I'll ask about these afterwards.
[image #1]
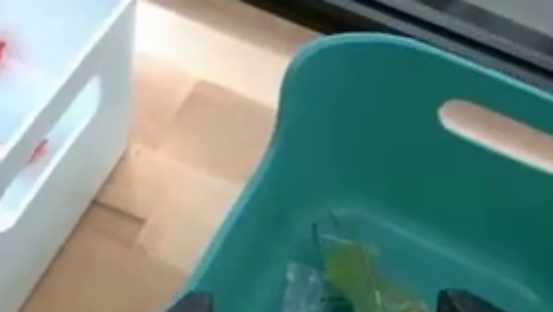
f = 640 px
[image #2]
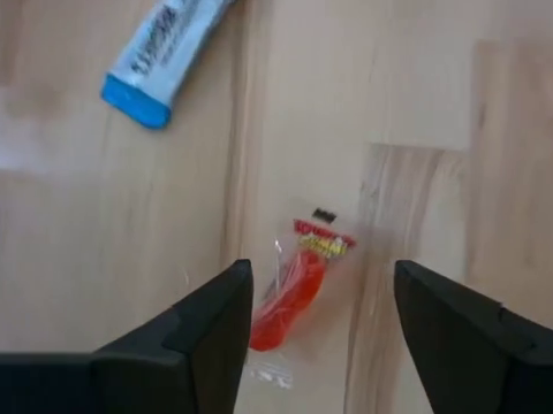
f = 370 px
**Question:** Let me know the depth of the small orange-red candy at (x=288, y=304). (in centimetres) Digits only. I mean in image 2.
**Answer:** 15.2

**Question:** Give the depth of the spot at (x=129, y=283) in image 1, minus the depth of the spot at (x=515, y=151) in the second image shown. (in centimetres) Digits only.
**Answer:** 8.5

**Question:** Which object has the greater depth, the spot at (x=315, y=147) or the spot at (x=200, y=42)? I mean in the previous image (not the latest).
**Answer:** spot at (x=200, y=42)

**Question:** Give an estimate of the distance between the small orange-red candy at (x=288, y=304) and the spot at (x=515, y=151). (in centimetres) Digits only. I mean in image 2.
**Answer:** 11.2

